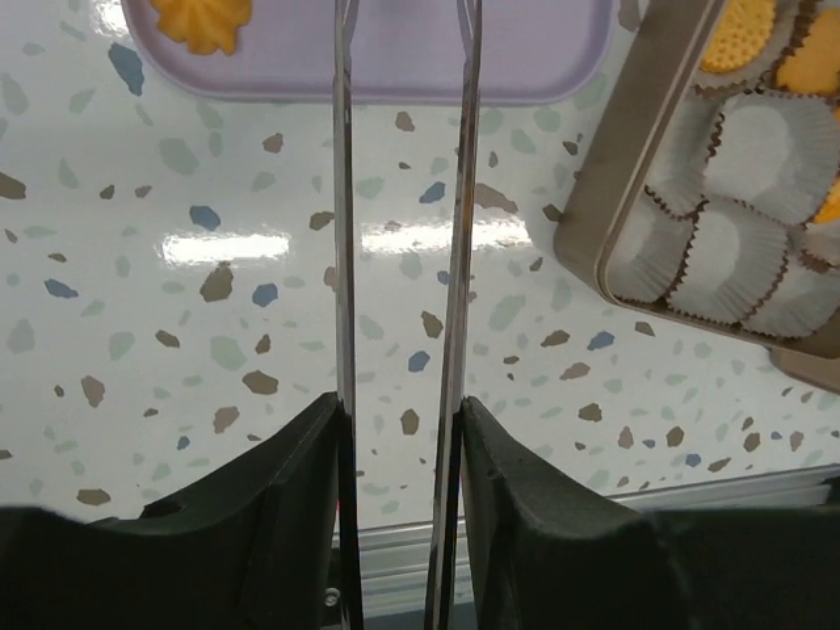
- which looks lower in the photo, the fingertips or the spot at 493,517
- The spot at 493,517
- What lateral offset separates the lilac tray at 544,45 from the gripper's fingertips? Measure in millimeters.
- 67mm to the right
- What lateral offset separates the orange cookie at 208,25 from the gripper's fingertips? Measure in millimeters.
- 87mm to the left
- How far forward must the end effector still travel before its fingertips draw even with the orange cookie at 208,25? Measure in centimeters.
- About 16cm
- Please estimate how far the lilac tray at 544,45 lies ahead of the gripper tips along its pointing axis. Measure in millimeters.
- About 190mm
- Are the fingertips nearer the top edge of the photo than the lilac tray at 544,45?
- No
